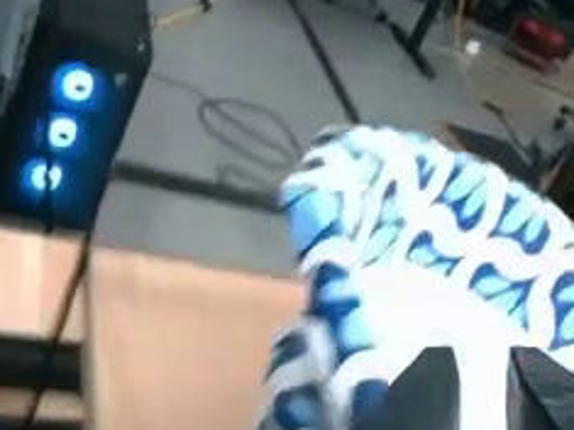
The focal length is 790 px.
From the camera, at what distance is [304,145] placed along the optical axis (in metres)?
3.024

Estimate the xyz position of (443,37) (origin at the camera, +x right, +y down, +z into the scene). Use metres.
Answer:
(1.001, -1.119, 5.008)

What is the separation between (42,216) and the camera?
1917 mm

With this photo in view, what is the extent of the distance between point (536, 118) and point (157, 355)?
172.71 inches

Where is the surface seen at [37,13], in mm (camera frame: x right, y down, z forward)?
(-488, -402, 1726)

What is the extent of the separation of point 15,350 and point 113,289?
17.1 centimetres

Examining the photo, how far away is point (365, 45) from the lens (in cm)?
443.4

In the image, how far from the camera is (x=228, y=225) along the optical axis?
235.5 cm

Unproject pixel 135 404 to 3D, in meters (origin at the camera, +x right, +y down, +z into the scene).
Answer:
(-0.041, 0.053, 0.231)

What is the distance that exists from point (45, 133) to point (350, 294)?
1749 millimetres

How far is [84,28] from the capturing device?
1.735 metres

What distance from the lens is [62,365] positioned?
16.69 inches

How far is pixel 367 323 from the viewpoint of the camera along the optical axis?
151mm

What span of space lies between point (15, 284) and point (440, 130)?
11.080ft

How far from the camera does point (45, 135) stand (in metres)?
1.820

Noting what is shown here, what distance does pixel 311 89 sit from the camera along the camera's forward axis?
11.631 feet

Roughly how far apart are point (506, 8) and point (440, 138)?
1809mm
